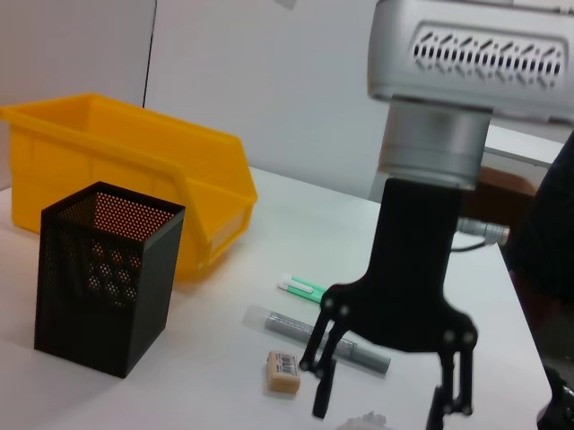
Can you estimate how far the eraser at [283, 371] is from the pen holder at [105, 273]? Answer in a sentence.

I'd say 14.8 centimetres.

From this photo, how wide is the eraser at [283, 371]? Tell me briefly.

About 2.5 centimetres, judging by the image.

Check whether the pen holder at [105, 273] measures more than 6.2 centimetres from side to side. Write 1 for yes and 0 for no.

1

